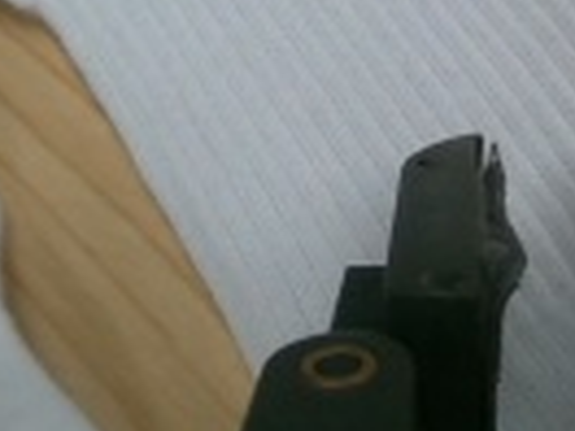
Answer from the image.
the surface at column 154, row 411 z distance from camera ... 125 millimetres
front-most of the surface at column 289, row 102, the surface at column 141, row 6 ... the surface at column 289, row 102
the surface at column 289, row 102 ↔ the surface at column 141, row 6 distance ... 38 millimetres
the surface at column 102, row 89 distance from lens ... 142 millimetres
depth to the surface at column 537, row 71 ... 109 millimetres
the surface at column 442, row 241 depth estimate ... 80 millimetres
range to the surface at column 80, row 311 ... 132 millimetres
